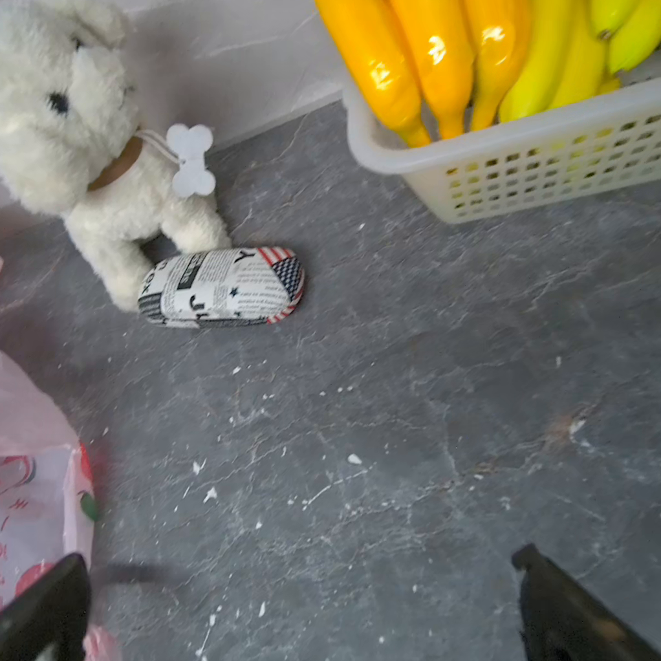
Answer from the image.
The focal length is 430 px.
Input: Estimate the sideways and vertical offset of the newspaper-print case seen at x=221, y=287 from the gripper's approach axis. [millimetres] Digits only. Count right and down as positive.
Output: (-74, 40)
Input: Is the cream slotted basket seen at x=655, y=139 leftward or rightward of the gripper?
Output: right
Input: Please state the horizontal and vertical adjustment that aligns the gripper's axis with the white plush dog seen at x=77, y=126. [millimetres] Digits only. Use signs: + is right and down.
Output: (-156, -70)
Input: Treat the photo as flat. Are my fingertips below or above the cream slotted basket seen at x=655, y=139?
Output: below
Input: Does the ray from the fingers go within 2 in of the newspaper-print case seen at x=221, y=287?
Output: no
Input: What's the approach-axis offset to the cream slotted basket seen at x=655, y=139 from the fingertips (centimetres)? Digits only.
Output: 18.3
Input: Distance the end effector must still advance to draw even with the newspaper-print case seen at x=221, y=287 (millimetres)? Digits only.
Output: 256
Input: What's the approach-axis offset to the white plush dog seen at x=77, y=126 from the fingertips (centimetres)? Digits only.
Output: 24.4
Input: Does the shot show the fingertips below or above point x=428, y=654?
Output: above
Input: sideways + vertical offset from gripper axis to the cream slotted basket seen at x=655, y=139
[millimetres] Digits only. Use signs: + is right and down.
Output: (178, -68)
